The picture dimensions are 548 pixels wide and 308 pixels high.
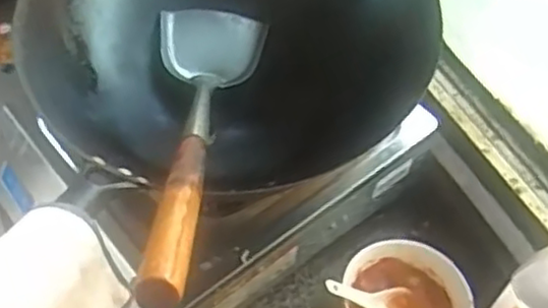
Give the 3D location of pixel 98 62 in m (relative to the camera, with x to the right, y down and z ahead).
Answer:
(-0.162, -0.084, 0.627)

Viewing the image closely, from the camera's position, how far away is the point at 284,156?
586 millimetres

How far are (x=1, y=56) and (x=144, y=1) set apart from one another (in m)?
0.465

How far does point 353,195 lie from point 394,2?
18.1cm

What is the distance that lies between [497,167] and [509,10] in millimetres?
141

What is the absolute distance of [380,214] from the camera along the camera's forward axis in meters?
0.753

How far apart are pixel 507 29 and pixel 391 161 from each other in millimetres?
156

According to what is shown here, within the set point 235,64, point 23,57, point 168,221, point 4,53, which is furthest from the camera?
point 4,53

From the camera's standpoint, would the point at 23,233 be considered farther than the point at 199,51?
No

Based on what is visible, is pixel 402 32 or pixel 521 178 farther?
pixel 521 178

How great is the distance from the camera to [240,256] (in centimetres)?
59.1

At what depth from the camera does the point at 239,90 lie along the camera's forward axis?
0.651 meters

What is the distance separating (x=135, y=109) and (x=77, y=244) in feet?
0.702

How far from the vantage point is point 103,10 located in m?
0.651

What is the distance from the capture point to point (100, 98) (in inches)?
24.15

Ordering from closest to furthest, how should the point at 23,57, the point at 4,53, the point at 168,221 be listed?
the point at 168,221 → the point at 23,57 → the point at 4,53

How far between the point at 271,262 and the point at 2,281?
0.905 feet

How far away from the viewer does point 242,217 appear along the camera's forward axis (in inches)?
24.15

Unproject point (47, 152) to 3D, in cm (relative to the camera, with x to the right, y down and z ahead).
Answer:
(-22.1, -0.1, 66.0)

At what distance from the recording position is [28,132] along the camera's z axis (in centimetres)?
64.2

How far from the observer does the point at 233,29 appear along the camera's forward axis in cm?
68.4

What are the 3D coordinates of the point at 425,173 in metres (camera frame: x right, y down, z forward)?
(0.153, 0.020, 0.737)

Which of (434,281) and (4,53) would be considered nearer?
(434,281)
